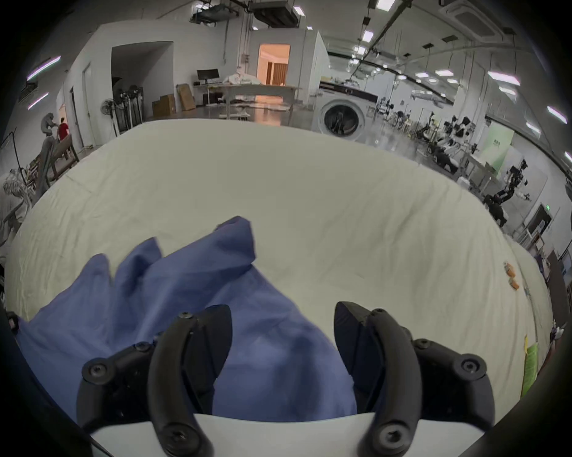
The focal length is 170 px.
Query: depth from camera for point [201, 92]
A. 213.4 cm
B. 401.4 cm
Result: B
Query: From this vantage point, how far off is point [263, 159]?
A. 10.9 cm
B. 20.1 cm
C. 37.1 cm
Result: C
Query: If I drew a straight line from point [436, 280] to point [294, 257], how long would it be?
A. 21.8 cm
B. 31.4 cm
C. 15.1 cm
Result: A
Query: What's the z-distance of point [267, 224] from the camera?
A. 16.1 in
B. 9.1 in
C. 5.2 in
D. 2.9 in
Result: B
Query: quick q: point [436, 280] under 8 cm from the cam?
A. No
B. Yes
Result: A
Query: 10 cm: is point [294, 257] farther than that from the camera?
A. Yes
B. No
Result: A
